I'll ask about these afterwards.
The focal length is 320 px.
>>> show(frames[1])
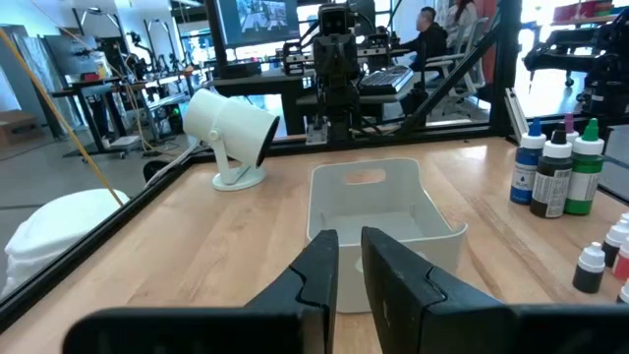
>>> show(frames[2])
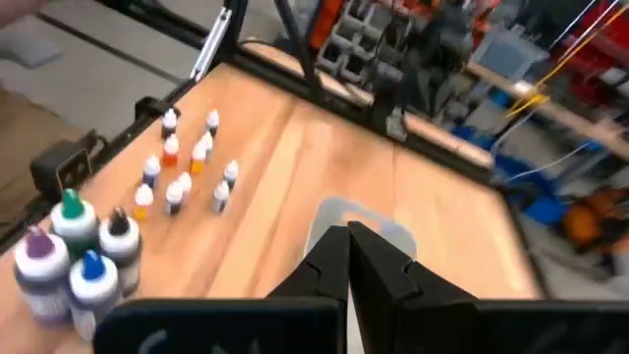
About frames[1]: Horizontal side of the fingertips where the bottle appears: right
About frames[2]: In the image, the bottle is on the left.
